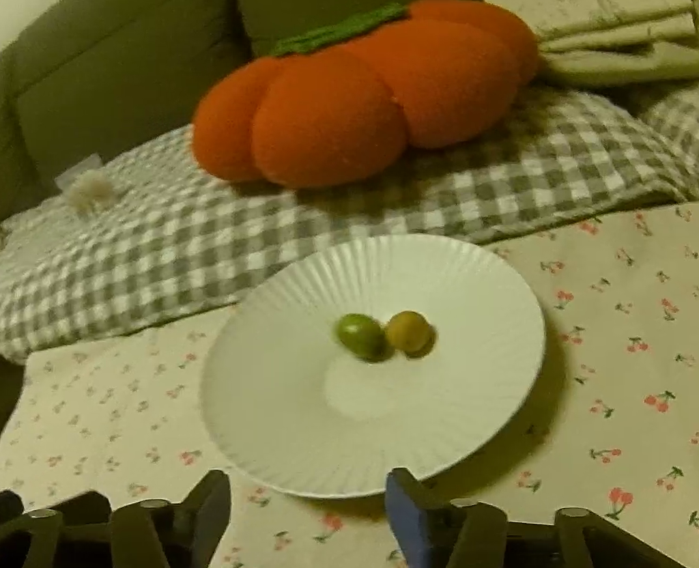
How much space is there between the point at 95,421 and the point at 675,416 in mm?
434

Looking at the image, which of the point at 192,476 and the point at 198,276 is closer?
the point at 192,476

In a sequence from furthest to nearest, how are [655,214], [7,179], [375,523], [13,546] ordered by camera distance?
[7,179] > [655,214] > [375,523] > [13,546]

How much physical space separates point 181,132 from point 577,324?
0.745 meters

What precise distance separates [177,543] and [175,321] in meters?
0.398

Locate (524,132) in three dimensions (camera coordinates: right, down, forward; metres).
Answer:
(0.157, -0.139, 0.428)

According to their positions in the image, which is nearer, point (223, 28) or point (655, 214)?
point (655, 214)

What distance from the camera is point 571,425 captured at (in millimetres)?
250

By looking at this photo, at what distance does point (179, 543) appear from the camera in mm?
85

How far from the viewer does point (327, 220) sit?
1.413 ft

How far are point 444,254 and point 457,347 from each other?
72 mm

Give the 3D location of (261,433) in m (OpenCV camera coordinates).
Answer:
(-0.051, 0.085, 0.280)

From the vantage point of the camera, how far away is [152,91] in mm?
884

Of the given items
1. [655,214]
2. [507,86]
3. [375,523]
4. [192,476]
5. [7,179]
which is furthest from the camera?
[7,179]

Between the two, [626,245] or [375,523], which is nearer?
[375,523]

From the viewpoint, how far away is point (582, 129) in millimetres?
414

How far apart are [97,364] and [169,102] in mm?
613

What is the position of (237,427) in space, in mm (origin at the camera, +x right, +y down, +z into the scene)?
(-65, 82, 282)

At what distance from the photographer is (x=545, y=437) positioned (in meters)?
0.250

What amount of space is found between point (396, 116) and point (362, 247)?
0.108m

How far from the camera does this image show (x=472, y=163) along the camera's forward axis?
1.369 feet

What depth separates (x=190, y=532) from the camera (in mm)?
87

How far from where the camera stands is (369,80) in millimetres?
384
